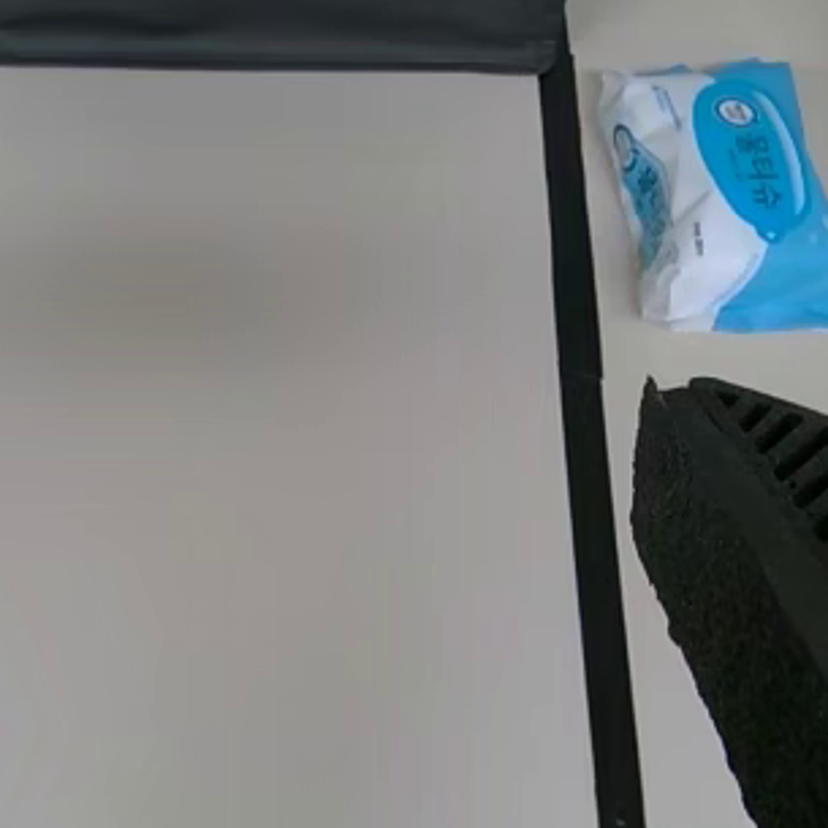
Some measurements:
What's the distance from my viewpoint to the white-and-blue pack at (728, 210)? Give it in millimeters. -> 442 millimeters.
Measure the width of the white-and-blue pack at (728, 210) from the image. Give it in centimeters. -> 8.1 centimeters.
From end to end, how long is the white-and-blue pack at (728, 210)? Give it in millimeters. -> 120 millimeters.
